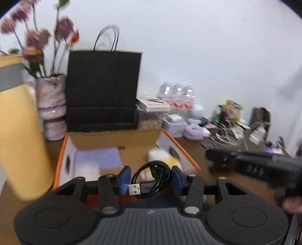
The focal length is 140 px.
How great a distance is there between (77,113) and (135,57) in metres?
0.275

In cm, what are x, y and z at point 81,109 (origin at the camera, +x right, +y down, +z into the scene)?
(-24.3, -9.1, 43.7)

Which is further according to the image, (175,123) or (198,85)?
(198,85)

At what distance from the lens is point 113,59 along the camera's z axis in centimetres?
39.7

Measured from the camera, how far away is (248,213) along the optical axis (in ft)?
0.156

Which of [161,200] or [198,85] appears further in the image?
[198,85]

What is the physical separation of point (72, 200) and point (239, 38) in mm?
1048

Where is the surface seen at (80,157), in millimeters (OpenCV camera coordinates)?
(-216, 66, 382)

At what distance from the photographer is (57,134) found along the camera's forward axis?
43.9 cm

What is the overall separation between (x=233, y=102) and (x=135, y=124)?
0.688 meters

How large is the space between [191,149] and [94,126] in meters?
0.381

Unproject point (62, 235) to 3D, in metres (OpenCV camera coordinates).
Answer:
(-0.035, 0.040, 0.036)

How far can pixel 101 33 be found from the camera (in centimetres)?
40.7

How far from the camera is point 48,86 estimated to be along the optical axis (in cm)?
33.7

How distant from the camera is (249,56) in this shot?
0.694m

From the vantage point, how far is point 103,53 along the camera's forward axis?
377mm

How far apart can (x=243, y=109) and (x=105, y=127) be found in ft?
3.304

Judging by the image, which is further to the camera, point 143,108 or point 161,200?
point 143,108

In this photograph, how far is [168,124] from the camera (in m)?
0.578

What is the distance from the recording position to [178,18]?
461 mm

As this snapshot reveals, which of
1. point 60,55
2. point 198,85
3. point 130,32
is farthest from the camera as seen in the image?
point 198,85

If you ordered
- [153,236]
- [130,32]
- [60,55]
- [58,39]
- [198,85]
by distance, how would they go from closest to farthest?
1. [153,236]
2. [58,39]
3. [60,55]
4. [130,32]
5. [198,85]

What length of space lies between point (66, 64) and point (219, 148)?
70.8 cm
